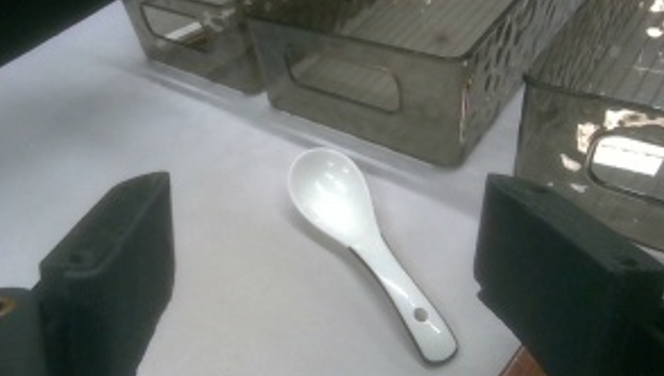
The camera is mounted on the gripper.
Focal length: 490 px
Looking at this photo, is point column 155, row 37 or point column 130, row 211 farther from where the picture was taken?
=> That would be point column 155, row 37.
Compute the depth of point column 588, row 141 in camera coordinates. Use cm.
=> 22.5cm, roughly.
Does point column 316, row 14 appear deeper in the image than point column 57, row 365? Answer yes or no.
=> Yes
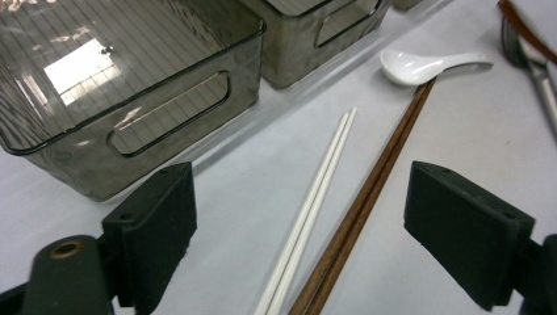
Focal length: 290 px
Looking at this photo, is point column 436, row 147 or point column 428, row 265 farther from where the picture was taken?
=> That would be point column 436, row 147.
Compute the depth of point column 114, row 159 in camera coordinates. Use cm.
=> 17.2cm, roughly.
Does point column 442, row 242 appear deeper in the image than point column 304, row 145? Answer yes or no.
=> No
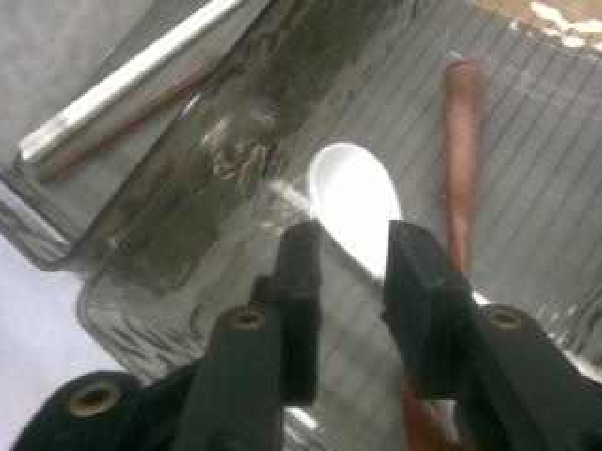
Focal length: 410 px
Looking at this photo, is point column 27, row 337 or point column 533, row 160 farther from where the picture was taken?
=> That would be point column 27, row 337.
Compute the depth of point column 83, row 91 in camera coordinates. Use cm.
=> 27.7cm, roughly.
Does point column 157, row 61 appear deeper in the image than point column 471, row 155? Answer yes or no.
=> Yes
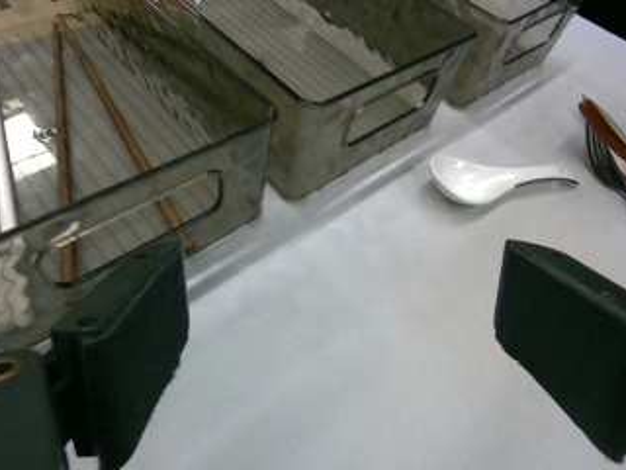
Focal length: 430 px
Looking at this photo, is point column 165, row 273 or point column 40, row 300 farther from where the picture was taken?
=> That would be point column 40, row 300.
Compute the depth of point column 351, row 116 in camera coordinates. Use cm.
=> 23.6cm, roughly.
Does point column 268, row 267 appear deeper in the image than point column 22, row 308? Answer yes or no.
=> Yes
